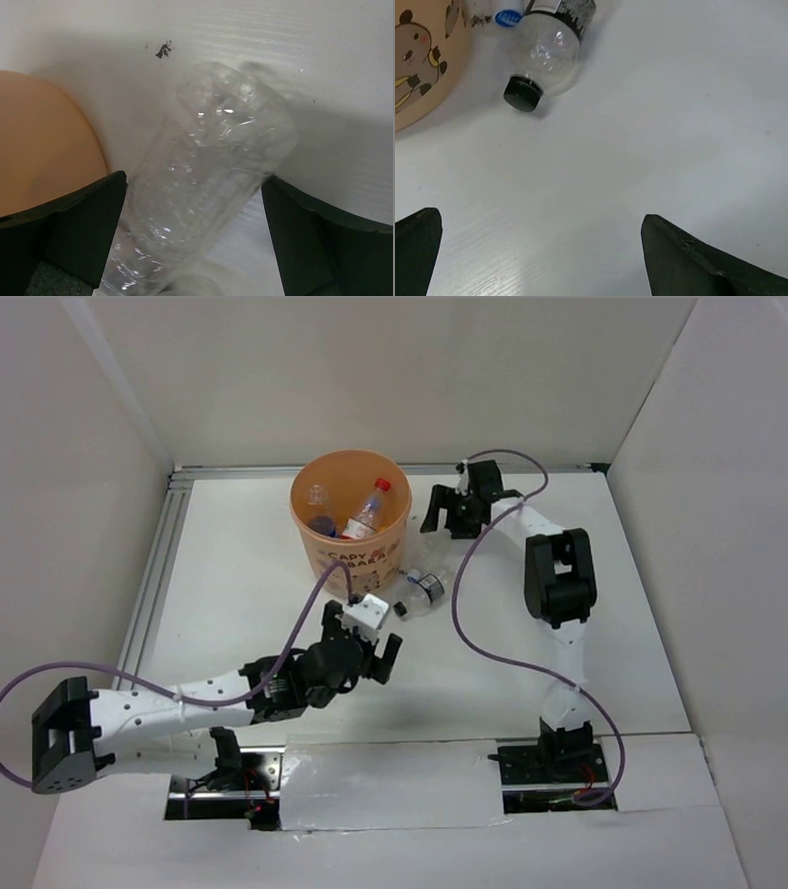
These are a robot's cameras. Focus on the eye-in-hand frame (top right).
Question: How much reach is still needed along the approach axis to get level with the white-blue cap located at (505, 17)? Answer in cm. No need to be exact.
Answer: Something like 24cm.

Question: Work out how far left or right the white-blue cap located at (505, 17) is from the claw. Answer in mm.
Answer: Estimate: 40mm to the left.

